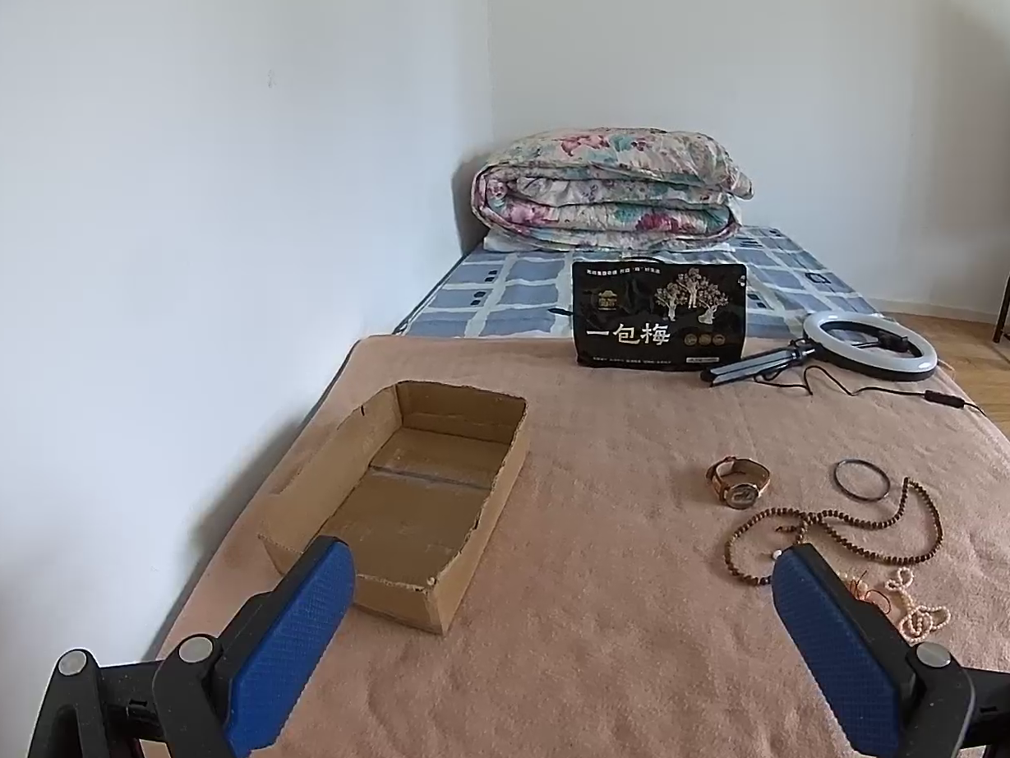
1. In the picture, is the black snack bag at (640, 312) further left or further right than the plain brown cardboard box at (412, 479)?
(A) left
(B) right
B
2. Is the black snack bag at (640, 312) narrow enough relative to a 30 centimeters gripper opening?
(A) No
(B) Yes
B
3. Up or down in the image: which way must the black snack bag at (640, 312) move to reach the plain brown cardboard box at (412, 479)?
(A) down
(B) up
A
